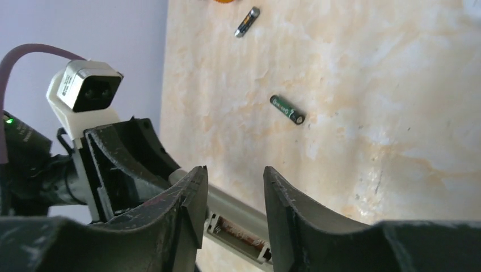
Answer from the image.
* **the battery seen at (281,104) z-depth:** 22.3 cm.
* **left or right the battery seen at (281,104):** Right.
